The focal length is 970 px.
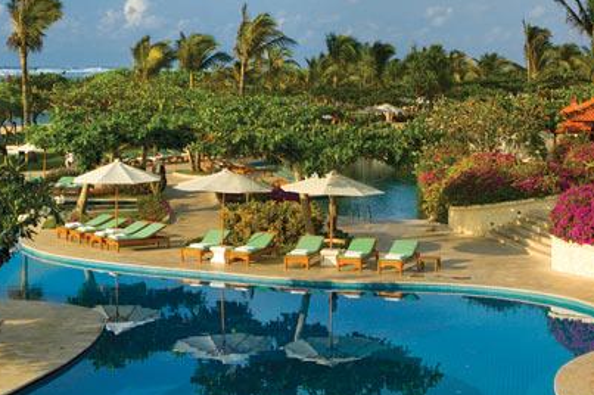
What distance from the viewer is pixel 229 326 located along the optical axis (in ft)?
60.5

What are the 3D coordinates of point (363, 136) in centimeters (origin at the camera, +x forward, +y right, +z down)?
(2509, 173, -161)

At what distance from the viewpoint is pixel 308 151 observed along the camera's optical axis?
2460 centimetres

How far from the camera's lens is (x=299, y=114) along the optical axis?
3003 cm

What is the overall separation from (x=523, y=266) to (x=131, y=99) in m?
26.0

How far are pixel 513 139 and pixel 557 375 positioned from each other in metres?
18.7

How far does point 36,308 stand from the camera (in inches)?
737

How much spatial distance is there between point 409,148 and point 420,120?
673 centimetres

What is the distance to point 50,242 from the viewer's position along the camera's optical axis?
81.6ft

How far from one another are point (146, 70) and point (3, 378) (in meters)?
47.4

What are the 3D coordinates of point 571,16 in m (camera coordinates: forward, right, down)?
(43.75, 12.58, -8.29)

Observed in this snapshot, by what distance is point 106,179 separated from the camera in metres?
25.7

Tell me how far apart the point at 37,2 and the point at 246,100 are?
12.4 meters

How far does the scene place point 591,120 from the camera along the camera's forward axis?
29.4m

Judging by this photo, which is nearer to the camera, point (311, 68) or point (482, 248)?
point (482, 248)

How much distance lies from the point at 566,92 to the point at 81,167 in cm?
2489

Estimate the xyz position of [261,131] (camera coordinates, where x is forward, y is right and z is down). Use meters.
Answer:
(24.62, -0.90, -1.69)

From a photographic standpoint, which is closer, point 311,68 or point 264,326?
point 264,326

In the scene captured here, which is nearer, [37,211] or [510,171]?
[37,211]

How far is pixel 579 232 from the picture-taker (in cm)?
2088

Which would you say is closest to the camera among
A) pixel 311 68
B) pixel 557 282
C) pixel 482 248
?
pixel 557 282

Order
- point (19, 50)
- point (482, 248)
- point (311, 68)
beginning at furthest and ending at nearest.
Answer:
point (311, 68), point (19, 50), point (482, 248)

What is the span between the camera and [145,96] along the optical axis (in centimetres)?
4377
